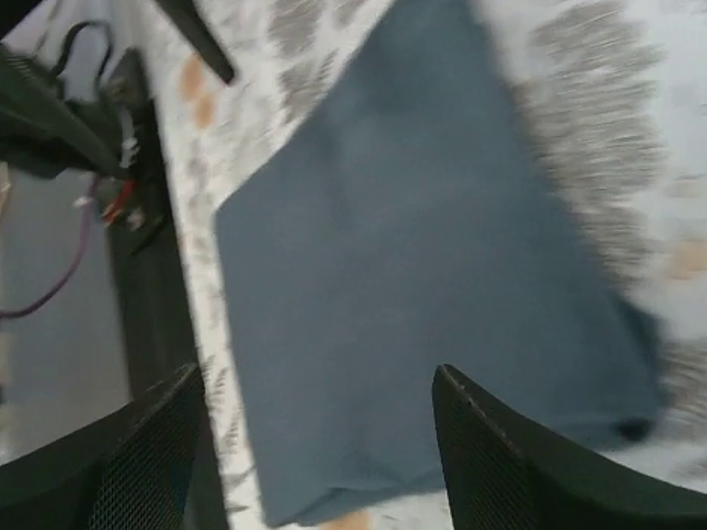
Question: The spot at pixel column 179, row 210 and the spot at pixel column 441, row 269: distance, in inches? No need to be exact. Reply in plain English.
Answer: Approximately 11 inches.

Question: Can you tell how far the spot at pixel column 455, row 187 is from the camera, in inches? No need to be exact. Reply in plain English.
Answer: The depth is 11 inches.

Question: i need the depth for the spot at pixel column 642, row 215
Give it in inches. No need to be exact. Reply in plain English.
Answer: It's about 9 inches away.

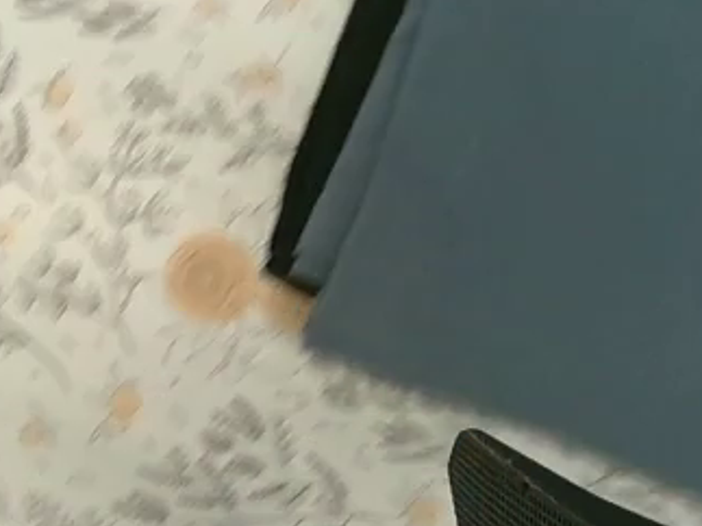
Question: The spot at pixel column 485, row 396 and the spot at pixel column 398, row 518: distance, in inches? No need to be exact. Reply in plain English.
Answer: Approximately 3 inches.

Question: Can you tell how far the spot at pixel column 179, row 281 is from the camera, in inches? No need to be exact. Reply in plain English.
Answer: The depth is 15 inches.

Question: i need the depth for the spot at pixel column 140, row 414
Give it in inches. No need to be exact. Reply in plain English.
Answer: It's about 14 inches away.

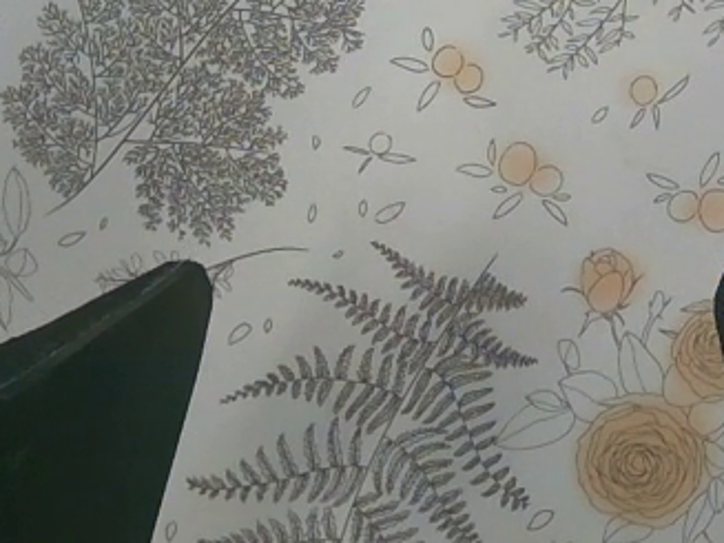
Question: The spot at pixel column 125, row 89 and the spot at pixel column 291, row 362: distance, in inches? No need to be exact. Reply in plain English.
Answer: Approximately 4 inches.

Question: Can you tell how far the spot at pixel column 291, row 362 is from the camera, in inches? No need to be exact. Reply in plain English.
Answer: The depth is 11 inches.

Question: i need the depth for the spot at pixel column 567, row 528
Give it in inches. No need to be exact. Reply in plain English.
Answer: It's about 11 inches away.

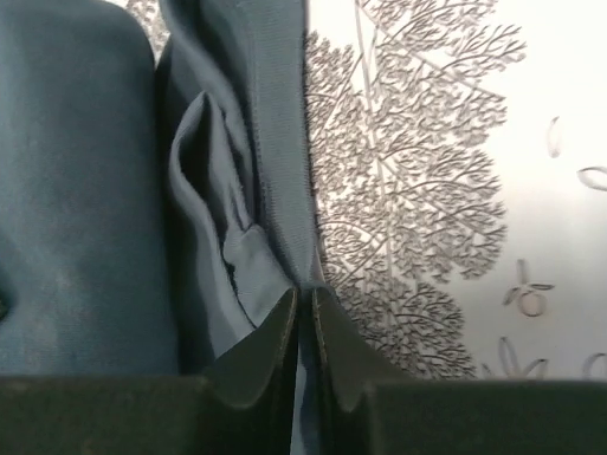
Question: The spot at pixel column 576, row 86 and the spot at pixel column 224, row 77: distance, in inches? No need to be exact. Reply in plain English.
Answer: Approximately 4 inches.

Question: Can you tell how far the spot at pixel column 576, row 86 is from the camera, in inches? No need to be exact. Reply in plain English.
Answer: The depth is 4 inches.

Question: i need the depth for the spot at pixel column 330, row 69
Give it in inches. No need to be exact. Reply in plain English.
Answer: It's about 6 inches away.

